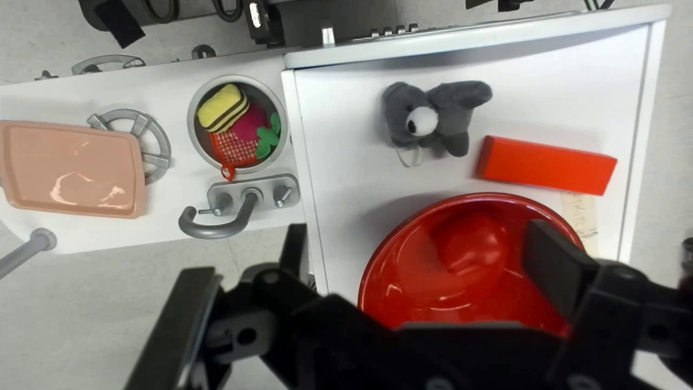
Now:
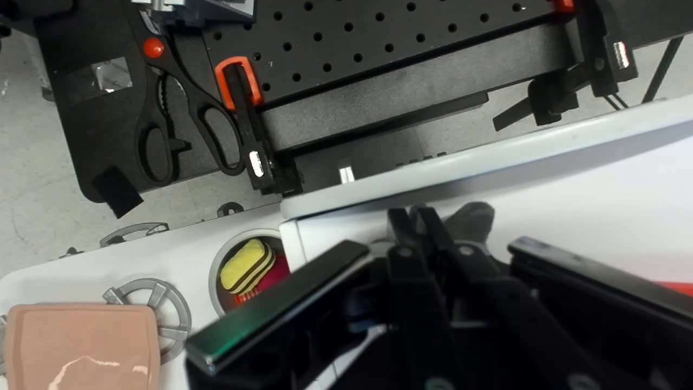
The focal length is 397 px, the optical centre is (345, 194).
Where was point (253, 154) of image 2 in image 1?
[253, 5]
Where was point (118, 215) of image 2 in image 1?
[120, 46]
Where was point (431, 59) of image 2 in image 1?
out of view
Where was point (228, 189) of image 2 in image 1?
[196, 30]
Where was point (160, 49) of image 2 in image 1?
out of view
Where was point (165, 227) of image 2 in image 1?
[142, 62]
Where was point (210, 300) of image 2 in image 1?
[188, 135]
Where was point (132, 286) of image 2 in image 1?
[115, 115]
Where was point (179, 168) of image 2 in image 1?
[179, 7]
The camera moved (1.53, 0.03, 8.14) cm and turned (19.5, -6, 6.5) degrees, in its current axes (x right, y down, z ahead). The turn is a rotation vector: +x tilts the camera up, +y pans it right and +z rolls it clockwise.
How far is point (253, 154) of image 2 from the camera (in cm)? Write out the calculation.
In image 1: (253, 5)
Lens distortion: small
With the camera's turn undone = (253, 5) rotated by (-19.5, 6, -6.5) degrees = (291, 162)
Shift in x = 291 - 253 = 38 px
Pixels from centre = 291 - 345 = -54 px
Depth = (focal length · move right - pixels from centre · move ahead) / shift = (397 · 1.53 - (-54) · 8.14) / 38 = (607.41 - (-439.56)) / 38 = 1046.97 / 38 = 27.6 cm
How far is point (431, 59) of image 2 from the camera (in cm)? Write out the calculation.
In image 1: out of view, so can't triangulate
Depth by eye ≈ 32.0 cm
